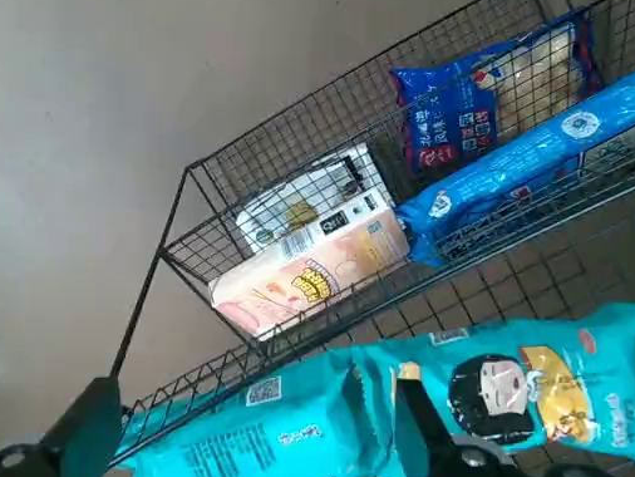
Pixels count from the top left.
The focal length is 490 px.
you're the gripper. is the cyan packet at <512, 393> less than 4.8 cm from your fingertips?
No
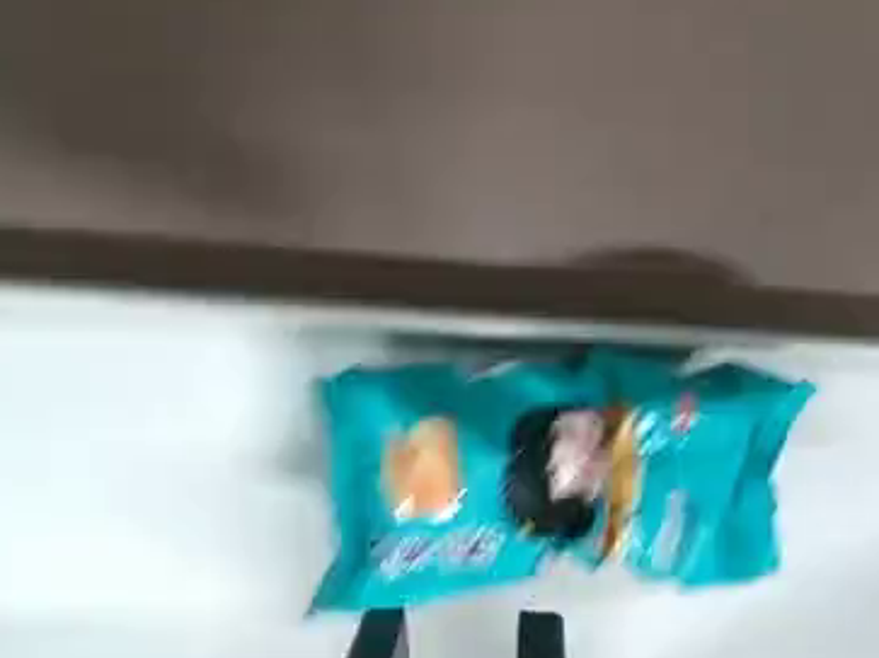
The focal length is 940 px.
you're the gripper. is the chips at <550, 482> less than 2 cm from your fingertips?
No
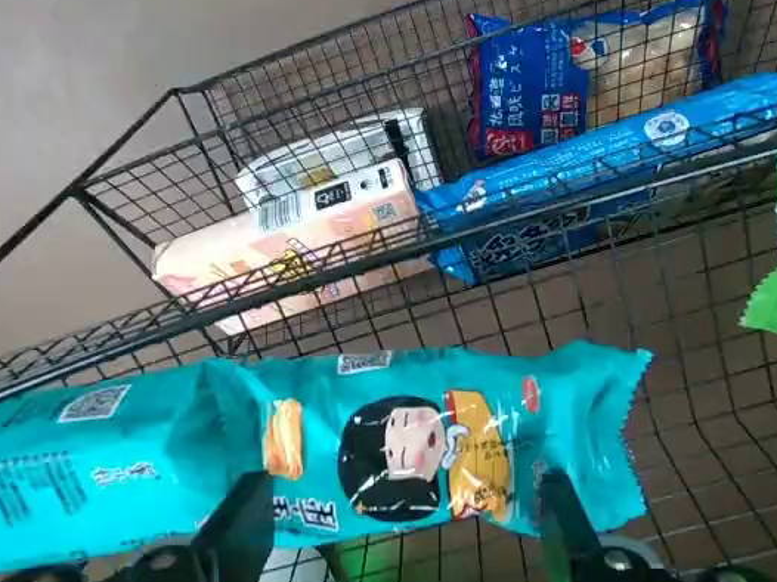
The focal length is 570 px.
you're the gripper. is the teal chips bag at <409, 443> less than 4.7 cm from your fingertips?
Yes
